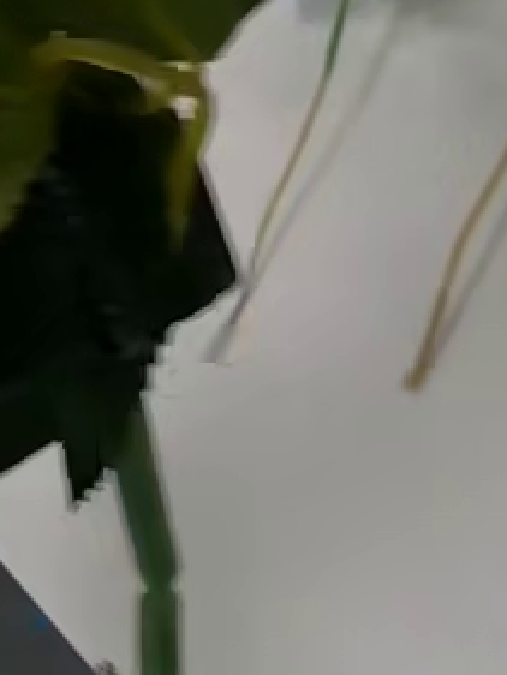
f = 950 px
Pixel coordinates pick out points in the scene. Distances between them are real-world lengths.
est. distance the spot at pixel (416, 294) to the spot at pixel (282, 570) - 120 mm
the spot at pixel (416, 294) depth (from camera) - 356 mm
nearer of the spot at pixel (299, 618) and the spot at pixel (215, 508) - the spot at pixel (299, 618)
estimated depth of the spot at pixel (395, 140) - 386 mm
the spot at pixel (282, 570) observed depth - 376 mm
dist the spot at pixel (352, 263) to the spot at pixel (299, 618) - 141 mm
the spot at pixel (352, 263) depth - 389 mm
